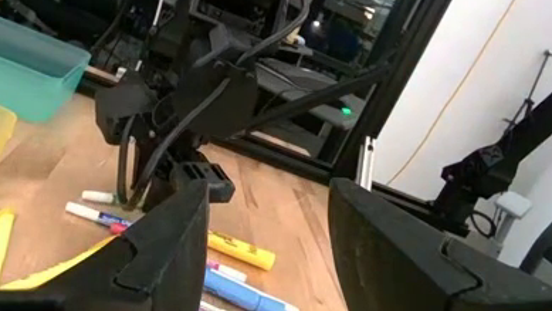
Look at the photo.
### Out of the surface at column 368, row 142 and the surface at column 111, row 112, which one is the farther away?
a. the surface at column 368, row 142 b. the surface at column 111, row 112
a

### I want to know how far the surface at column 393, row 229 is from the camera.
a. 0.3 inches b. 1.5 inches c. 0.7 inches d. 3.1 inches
d

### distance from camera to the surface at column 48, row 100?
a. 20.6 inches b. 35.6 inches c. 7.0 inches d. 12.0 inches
a

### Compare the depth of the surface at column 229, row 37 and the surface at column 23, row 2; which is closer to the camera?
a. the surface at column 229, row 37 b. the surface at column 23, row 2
a

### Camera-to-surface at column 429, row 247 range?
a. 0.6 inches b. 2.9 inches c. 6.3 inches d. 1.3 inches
b

